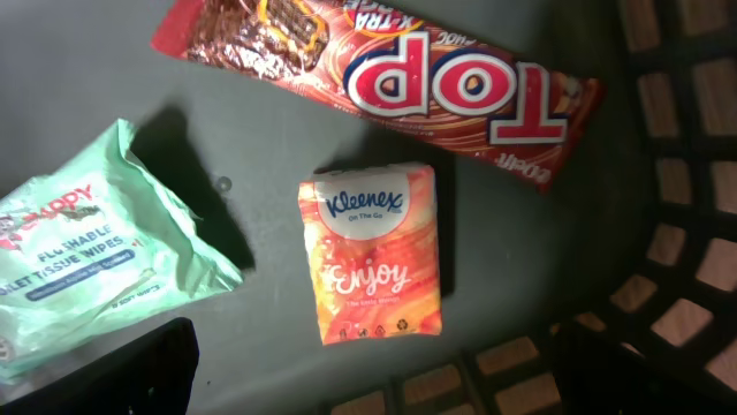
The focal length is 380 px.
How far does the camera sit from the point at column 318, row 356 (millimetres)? about 186 mm
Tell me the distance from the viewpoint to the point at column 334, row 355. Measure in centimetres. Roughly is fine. about 19 cm
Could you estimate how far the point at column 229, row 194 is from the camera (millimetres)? about 169 mm
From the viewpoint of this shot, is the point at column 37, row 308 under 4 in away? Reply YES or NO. NO
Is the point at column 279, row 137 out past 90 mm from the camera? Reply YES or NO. YES
